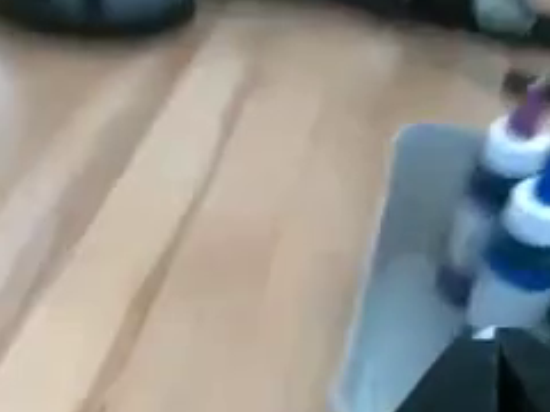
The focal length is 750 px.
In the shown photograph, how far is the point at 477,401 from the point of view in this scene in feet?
0.25

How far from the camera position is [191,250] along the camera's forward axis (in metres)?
0.39

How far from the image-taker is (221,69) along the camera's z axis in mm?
553

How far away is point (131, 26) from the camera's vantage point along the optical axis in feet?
1.83

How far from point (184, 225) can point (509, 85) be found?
11.72 inches

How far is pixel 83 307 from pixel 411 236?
0.530 feet

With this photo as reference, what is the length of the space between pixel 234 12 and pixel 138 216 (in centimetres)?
28.0

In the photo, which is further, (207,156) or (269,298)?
(207,156)

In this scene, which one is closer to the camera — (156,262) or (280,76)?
(156,262)

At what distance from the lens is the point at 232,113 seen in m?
0.50

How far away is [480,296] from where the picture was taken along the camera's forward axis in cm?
31.6

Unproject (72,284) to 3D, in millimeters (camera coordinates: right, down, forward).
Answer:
(-91, 37, 366)

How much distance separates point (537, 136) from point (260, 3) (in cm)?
39.1

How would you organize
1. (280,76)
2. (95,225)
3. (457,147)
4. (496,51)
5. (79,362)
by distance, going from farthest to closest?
(496,51), (280,76), (95,225), (457,147), (79,362)

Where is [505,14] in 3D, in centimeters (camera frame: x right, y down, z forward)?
(20.1, -16.8, 63.2)

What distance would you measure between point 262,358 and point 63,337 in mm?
84

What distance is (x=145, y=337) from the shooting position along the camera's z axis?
34.1 cm

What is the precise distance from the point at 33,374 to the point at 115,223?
10.4 cm

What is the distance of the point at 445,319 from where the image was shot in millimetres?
357

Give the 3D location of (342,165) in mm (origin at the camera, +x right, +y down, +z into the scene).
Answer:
(43, -25, 465)

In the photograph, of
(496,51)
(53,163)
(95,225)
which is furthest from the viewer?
(496,51)

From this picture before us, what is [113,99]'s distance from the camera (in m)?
0.50

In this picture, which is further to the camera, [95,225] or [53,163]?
[53,163]
